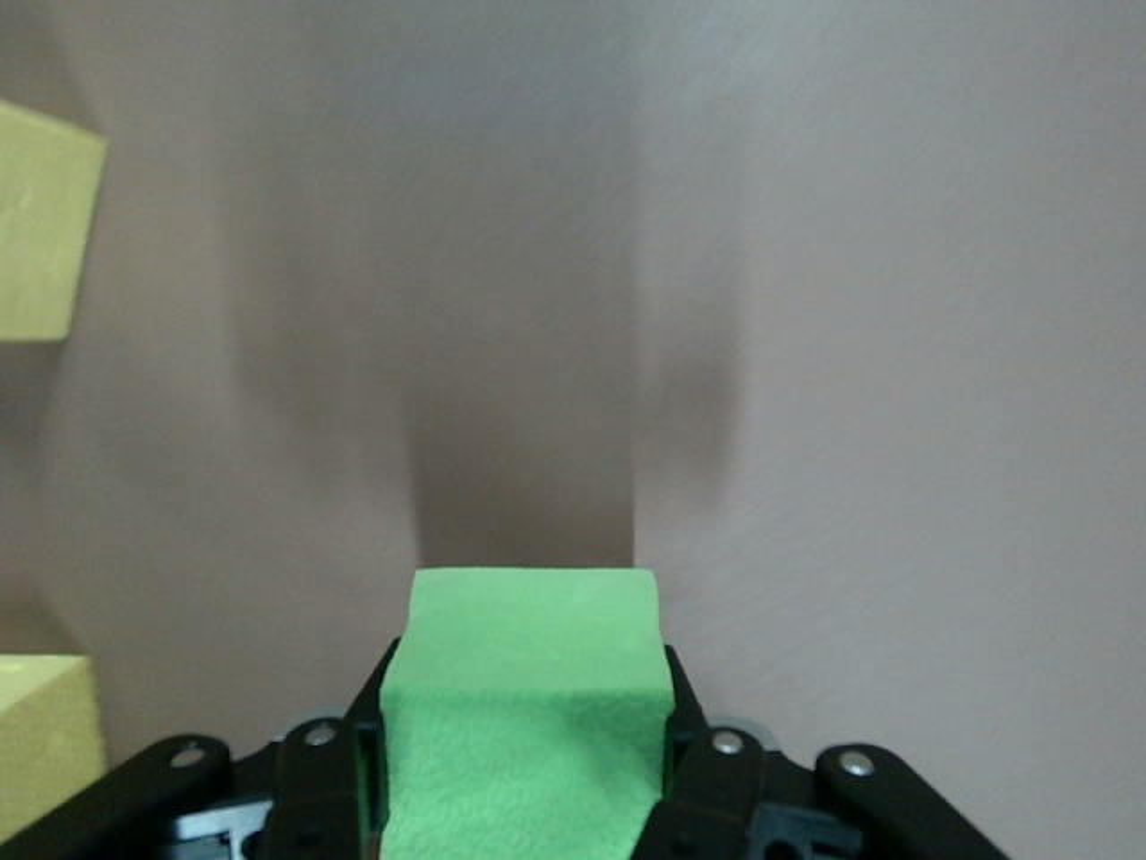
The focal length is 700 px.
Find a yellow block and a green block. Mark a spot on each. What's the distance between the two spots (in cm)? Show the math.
Yellow block: pixel (49, 160), depth ~ 18.0 cm
Green block: pixel (527, 688), depth ~ 12.4 cm
Offset in the image plane ~ 17.4 cm
Depth offset = 18.0 - 12.4 = 5.6 cm
Straight-line distance = sqrt(offset in the image plane**2 + depth offset**2) = sqrt(17.4**2 + 5.6**2) = 18.3 cm
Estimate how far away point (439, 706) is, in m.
0.12
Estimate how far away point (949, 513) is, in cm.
19.6
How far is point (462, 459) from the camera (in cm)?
20.4
